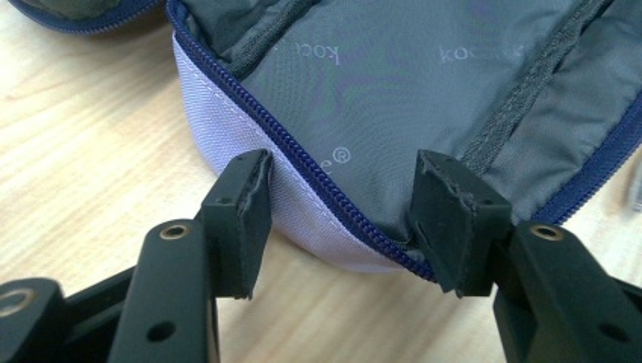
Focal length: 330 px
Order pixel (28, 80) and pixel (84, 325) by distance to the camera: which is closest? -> Pixel (84, 325)
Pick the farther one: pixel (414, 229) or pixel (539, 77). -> Pixel (539, 77)
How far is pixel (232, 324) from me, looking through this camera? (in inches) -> ~4.3 in
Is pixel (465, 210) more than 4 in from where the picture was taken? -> No
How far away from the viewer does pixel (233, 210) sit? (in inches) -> ~2.7 in
